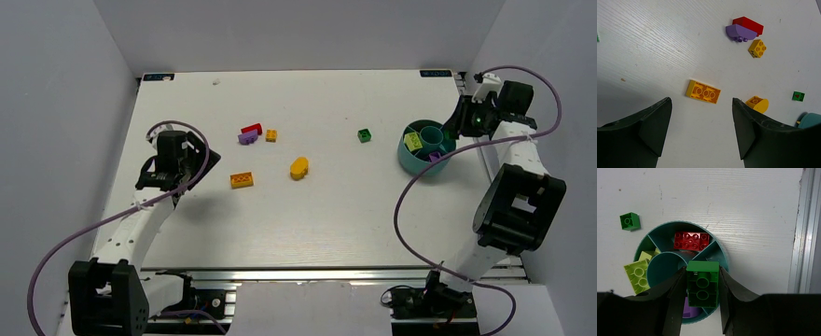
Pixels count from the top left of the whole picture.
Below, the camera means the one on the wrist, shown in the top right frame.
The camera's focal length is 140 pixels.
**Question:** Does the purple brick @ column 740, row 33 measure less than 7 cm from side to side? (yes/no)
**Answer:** Yes.

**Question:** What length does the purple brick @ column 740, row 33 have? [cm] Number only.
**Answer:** 6

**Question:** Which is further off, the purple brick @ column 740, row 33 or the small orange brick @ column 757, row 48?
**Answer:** small orange brick

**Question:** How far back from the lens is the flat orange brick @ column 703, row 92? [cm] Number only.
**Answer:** 28

